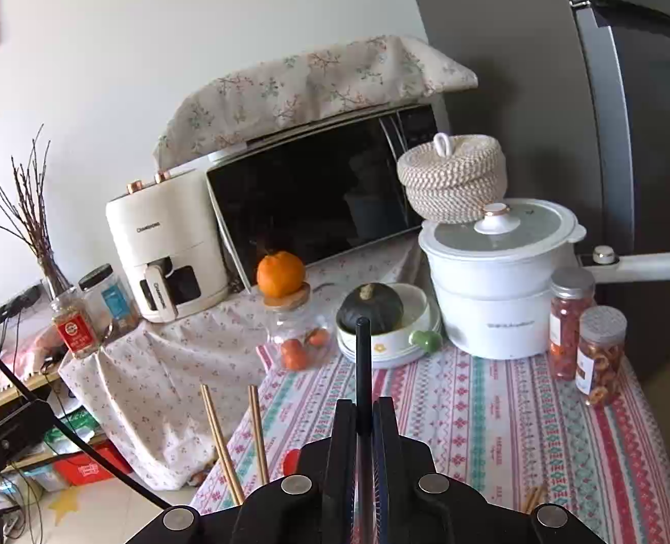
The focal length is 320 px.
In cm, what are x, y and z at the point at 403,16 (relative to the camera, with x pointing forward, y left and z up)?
(90.2, -17.9, 74.8)

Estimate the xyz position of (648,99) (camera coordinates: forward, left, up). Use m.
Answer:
(0.419, -0.511, 0.309)

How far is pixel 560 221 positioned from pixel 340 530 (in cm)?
53.1

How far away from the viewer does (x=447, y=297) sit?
1.718 ft

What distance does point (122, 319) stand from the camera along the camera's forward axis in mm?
775

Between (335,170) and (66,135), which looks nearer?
(335,170)

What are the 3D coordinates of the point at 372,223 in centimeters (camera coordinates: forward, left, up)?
(76.2, -7.5, 9.8)

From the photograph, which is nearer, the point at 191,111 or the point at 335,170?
the point at 191,111

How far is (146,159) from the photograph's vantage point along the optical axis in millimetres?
908

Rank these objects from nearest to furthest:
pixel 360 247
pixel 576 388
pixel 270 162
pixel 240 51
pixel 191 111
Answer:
pixel 576 388, pixel 191 111, pixel 270 162, pixel 360 247, pixel 240 51

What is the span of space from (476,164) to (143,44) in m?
0.92

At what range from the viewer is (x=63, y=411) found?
0.79 meters

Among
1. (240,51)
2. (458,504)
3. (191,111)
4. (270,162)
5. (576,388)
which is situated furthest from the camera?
(240,51)

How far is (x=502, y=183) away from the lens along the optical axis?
529 mm

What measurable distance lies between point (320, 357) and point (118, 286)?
1.658 ft

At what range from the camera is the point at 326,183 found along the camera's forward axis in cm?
70.9

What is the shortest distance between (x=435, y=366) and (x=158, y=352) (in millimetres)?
601

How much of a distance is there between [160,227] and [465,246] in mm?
581

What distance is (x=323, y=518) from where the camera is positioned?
0.212 feet

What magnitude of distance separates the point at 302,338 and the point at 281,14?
852 mm

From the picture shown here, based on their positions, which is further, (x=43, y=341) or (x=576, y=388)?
(x=43, y=341)

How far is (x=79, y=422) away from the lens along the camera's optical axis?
0.76 meters

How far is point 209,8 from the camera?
0.81m
